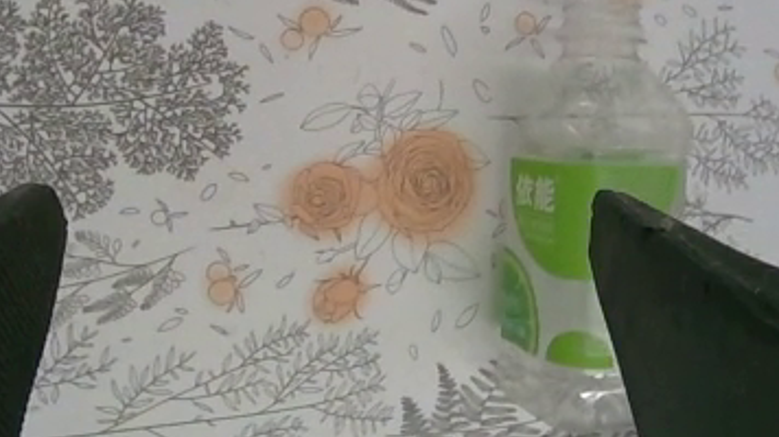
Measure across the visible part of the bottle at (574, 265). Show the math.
Actual span ≈ 16.5 cm
Endpoints: (539, 415), (638, 3)
Span in the image = √((638 - 539)² + (415 - 3)²) = 424 px
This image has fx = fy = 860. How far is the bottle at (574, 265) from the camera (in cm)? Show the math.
Depth = focal length × actual span / span in the image = 860 × 16.5 / 424 = 33.5 cm
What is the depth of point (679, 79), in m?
0.37
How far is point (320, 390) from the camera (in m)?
0.33
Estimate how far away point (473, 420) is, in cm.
34.8
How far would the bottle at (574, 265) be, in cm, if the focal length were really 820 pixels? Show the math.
Depth = focal length × actual span / span in the image = 820 × 16.5 / 424 = 31.9 cm
